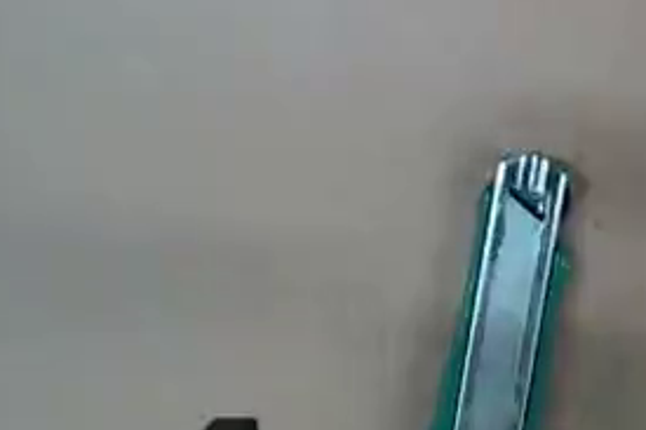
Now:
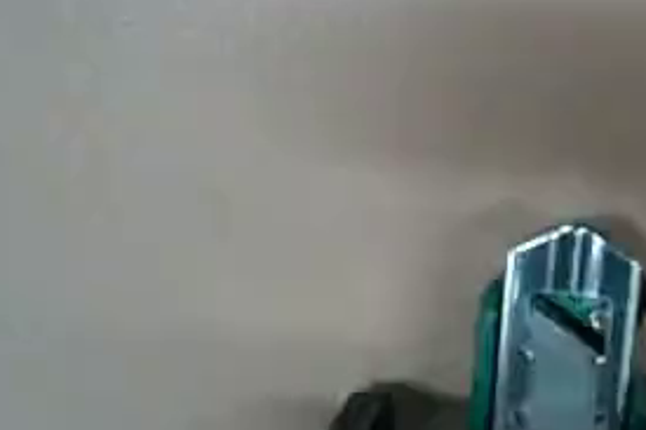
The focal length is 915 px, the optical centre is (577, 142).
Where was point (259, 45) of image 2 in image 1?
[352, 59]
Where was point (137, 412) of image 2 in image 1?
[270, 257]
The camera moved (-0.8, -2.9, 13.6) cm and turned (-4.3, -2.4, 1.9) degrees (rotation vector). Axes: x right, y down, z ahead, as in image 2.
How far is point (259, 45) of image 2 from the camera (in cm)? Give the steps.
In image 1: (352, 59)
Lens distortion: small
Corrected for the turn = (352, 59) rotated by (4.3, 2.4, -1.9) degrees = (387, -3)
Disparity in x = 387 - 259 = 128 px
Pixels from centre = 387 - 577 = -190 px
Depth = (focal length * move right - pixels from centre * move ahead) / disparity = (915 * (-0.8) - (-190) * 13.6) / 128 = (-732 - (-2584)) / 128 = 1852 / 128 = 14.5 cm
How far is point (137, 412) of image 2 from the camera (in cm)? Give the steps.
In image 1: (270, 257)
Lens distortion: small
Corrected for the turn = (270, 257) rotated by (4.3, 2.4, -1.9) degrees = (317, 196)
Disparity in y = 196 - 412 = -216 px
Pixels from centre = 196 - 142 = 54 px
Depth = (focal length * move down - pixels from centre * move ahead) / disparity = (915 * (-2.9) - 54 * 13.6) / (-216) = (-2653.5 - 734.4) / (-216) = -3387.9 / (-216) = 15.7 cm
